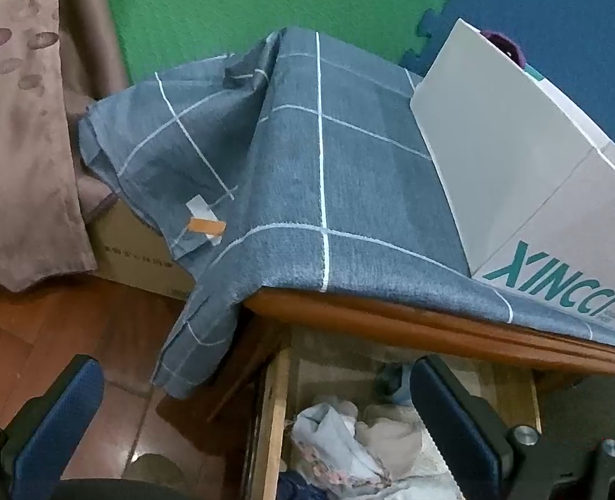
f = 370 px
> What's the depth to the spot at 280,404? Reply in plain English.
The spot at 280,404 sits about 283 millimeters away.
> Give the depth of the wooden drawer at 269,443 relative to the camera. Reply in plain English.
It's roughly 260 millimeters from the lens.
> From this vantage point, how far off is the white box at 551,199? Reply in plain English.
I'd estimate 165 millimeters.
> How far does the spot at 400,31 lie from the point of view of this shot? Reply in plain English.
It's roughly 467 millimeters from the lens.
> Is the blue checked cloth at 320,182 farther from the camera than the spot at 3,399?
no
